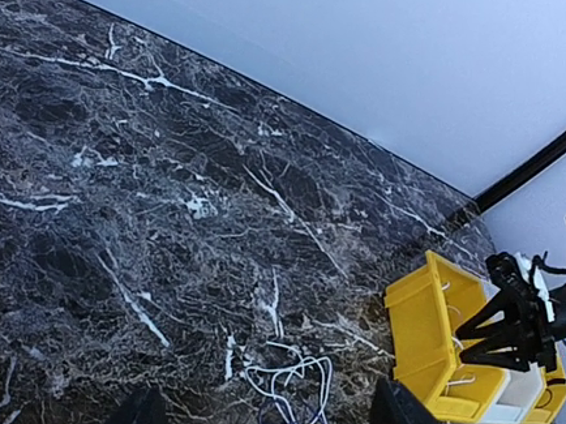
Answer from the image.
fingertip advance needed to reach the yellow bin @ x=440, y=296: 0.277 m
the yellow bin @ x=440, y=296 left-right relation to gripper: right
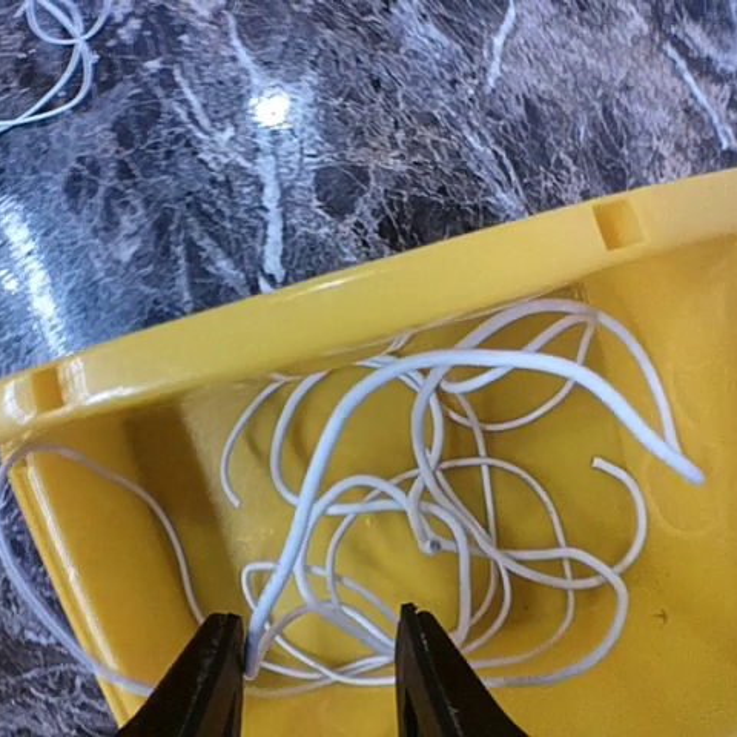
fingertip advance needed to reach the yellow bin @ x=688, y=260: 0.020 m
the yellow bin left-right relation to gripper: right
